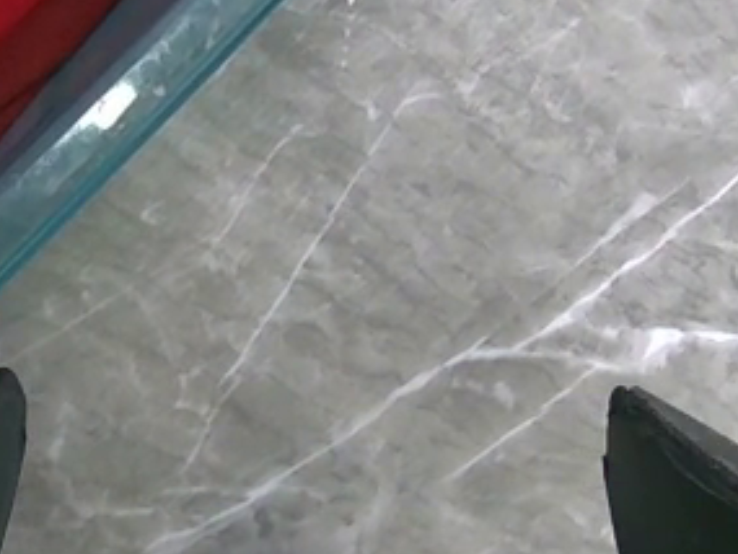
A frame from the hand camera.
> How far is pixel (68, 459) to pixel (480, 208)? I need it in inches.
5.2 inches
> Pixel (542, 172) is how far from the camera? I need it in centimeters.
29.9 centimeters
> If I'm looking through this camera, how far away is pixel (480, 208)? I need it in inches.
11.5 inches
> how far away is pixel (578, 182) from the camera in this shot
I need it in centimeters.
30.4 centimeters
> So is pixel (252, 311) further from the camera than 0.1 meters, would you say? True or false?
True
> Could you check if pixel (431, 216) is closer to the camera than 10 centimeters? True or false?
False
